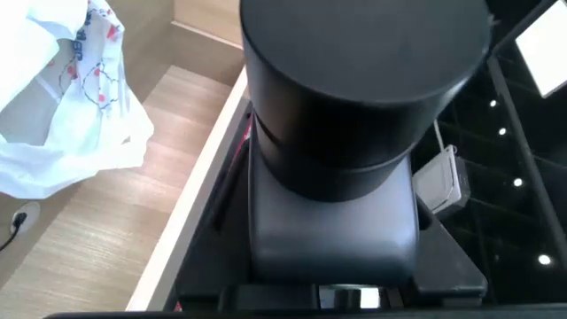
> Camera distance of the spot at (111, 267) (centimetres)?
55.8 cm
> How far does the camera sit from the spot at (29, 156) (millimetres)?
337 mm
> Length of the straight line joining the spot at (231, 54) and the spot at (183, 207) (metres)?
0.509 m
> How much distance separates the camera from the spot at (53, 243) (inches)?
21.9 in
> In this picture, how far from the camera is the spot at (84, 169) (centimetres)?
44.3 cm
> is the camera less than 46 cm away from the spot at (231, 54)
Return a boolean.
False
